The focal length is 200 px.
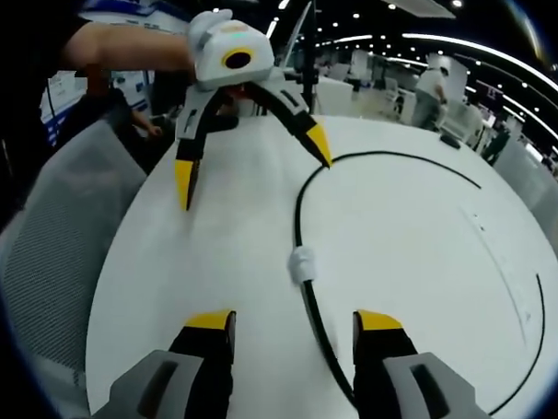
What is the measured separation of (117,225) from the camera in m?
0.234

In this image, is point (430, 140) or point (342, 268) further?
point (430, 140)

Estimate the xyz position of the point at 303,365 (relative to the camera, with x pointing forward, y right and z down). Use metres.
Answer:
(0.115, 0.018, 0.120)

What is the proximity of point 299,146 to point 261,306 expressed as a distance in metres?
0.318

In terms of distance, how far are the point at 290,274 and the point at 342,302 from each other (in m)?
0.056

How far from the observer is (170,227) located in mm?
225

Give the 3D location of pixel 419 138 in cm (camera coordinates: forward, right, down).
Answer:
(50.9, 47.7, -25.0)

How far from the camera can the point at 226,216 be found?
0.238 meters

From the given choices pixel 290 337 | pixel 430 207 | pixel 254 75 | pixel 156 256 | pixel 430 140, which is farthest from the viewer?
pixel 430 140

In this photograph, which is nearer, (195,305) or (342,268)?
(195,305)

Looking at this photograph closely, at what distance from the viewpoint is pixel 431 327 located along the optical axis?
0.392ft

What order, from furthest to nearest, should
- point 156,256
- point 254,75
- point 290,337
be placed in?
point 156,256 > point 254,75 > point 290,337

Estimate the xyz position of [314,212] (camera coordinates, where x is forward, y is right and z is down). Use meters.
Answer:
(0.242, 0.044, 0.003)

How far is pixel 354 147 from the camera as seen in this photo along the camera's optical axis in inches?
15.41

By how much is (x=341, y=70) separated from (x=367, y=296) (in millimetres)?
3459

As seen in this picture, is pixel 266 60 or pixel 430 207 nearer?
pixel 266 60

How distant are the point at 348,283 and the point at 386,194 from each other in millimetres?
171

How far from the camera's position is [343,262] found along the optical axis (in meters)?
0.186

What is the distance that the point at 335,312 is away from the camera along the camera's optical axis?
0.485 feet

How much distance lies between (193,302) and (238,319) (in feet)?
0.151

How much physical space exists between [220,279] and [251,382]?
0.102 m

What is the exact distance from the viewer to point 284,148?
14.94 inches

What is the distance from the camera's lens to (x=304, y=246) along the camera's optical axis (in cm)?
20.3
